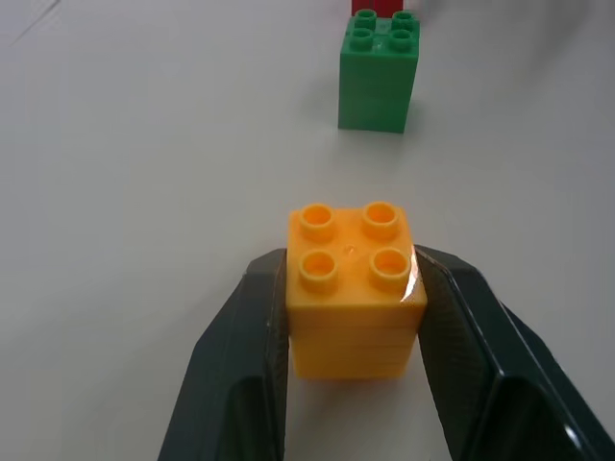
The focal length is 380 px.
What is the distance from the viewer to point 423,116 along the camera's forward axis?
0.190 metres

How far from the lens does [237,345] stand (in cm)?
6.3

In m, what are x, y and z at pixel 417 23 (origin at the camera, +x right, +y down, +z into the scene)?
(0.049, -0.093, 0.166)

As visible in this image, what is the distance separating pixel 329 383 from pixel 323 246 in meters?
0.040

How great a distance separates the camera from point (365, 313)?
0.082m

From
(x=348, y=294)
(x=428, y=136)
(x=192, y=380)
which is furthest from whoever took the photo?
(x=428, y=136)

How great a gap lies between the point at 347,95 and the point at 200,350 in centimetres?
13.8

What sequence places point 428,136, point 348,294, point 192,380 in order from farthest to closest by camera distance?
1. point 428,136
2. point 348,294
3. point 192,380

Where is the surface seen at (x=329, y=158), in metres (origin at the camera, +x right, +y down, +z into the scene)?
(0.010, -0.034, 0.175)

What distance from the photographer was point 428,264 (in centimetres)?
8.3

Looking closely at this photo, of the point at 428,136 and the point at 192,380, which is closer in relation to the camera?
the point at 192,380

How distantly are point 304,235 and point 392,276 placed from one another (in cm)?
2.5

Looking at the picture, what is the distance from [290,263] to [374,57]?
0.355 feet

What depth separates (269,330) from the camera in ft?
0.214

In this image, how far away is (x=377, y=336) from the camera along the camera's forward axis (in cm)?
9.0

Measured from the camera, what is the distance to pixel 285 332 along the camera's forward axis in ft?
0.266

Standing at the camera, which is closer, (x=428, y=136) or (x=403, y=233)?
(x=403, y=233)

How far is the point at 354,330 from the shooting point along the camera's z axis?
0.289ft

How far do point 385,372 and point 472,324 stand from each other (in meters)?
0.044

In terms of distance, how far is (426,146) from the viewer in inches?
7.03

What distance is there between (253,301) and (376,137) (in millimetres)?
132

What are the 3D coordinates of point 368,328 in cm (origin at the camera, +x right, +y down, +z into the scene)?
(1.4, 2.2, 8.7)
